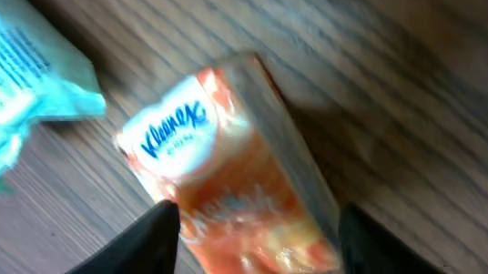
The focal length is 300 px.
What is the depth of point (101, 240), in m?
0.166
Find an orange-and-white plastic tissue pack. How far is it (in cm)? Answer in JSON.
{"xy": [210, 145], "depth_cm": 9.0}
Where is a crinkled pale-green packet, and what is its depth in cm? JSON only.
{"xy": [36, 79], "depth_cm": 9.8}
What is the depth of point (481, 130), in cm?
9.1
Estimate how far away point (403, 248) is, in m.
0.065
